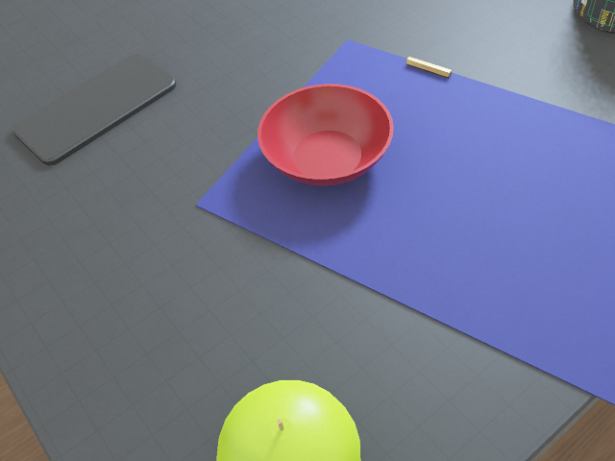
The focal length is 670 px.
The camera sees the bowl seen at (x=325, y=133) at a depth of 60 cm.
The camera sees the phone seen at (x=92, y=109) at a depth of 64 cm.
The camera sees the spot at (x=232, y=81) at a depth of 66 cm.
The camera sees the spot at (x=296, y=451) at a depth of 35 cm.
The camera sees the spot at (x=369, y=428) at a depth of 43 cm.
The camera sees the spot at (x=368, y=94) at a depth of 58 cm.
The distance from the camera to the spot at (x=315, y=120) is 60 cm.
